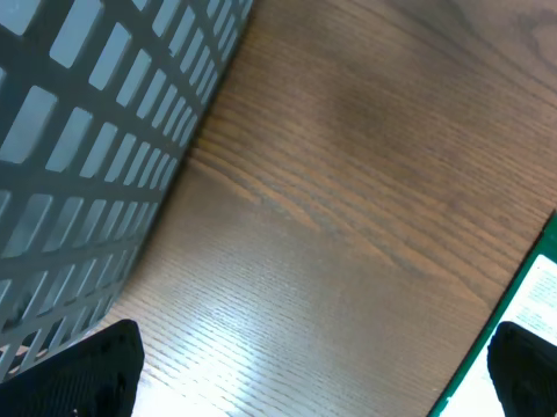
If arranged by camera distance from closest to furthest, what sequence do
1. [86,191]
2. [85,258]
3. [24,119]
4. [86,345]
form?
[86,345] → [24,119] → [86,191] → [85,258]

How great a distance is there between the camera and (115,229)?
0.236 metres

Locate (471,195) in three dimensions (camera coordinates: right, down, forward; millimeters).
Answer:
(172, -12, 321)

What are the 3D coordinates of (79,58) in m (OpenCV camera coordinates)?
(-0.070, -0.053, 0.138)

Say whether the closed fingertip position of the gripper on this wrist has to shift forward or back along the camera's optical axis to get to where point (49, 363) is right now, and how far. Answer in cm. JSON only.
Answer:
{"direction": "back", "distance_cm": 2.1}

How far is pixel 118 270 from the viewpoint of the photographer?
0.282m

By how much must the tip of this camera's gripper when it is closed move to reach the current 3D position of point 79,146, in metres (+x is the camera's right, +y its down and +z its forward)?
(-0.089, -0.059, 0.066)

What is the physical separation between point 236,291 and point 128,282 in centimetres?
9.5

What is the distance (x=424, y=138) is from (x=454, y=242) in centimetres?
9.7

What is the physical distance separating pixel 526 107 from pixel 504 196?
85mm

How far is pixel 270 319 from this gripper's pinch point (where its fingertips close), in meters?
0.244

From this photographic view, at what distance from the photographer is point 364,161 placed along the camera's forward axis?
0.330 metres

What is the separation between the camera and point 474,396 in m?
0.301

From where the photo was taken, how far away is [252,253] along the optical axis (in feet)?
1.097

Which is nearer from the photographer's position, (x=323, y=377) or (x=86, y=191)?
(x=86, y=191)

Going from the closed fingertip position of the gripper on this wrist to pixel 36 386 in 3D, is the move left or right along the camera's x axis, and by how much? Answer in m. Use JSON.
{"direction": "left", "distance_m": 0.048}

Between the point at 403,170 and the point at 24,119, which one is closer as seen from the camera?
the point at 24,119

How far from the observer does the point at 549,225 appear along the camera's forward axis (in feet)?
1.021

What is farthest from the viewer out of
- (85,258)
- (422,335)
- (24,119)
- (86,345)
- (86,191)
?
(422,335)

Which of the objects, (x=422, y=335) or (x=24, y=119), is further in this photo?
(x=422, y=335)

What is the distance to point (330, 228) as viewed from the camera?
0.330m

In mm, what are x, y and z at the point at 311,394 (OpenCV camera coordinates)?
(29, 162, 324)

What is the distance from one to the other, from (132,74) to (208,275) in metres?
0.201

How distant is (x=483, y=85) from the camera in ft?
1.069

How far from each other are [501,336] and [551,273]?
0.282m

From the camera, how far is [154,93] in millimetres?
202

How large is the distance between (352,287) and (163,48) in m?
0.235
